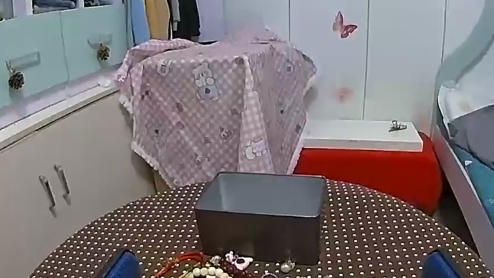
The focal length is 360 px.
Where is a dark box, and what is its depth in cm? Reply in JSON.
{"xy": [263, 218], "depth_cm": 37.7}
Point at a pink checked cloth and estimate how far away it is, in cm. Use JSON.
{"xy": [222, 106], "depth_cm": 115.0}
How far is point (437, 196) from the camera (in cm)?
155.3
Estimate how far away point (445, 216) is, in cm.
161.4
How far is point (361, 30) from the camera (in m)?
1.659
